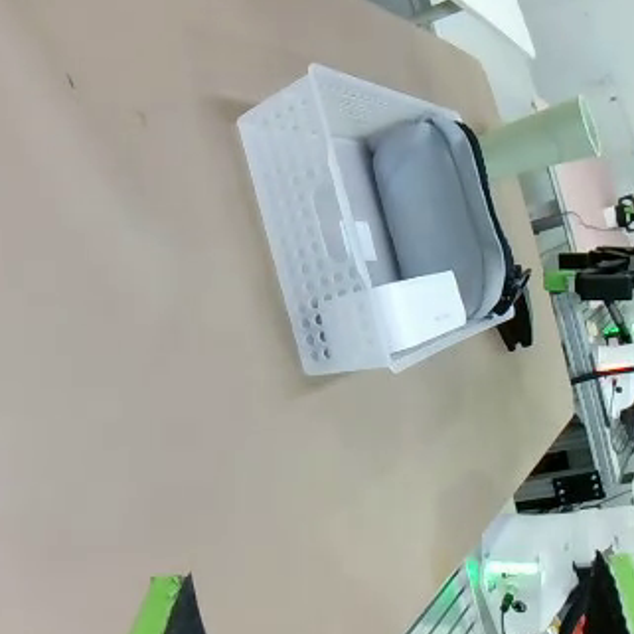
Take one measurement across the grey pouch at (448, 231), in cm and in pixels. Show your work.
Physical size ≈ 18.6 cm
Edge pixels: (408, 123), (479, 316)
Size in pixels = √((479 - 408)² + (316 - 123)²) = 206 px
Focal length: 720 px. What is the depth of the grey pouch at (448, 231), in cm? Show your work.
Distance = focal length × physical size / size in pixels = 720 × 18.6 / 206 = 65.0 cm
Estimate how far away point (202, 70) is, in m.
0.464
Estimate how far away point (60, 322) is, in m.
0.337
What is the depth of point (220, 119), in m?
0.471
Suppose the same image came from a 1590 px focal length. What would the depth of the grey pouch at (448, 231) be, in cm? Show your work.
Distance = focal length × physical size / size in pixels = 1590 × 18.6 / 206 = 143.6 cm
